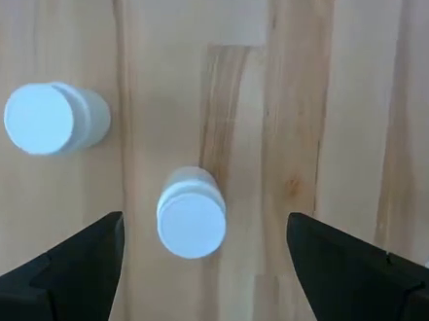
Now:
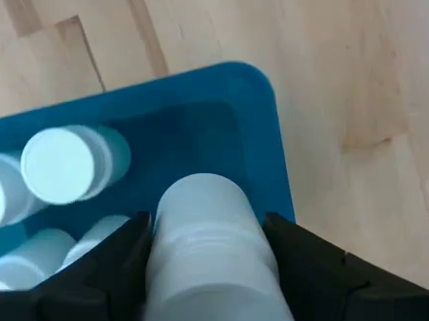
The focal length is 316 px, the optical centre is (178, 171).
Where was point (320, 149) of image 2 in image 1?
out of view
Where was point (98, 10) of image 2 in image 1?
out of view
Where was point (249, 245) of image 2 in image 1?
moved
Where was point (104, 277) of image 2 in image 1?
on the gripper
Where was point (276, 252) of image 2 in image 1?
on the gripper
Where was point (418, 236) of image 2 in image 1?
out of view
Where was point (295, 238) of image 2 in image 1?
on the gripper
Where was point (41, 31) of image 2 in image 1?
out of view
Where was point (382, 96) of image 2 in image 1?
out of view
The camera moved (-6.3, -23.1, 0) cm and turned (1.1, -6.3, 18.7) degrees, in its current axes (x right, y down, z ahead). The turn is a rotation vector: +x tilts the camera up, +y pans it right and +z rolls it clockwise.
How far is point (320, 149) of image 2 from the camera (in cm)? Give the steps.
In image 1: out of view, so can't triangulate
Depth ≈ 21.5 cm
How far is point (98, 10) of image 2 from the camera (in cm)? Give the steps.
In image 1: out of view, so can't triangulate
Depth ≈ 20.5 cm
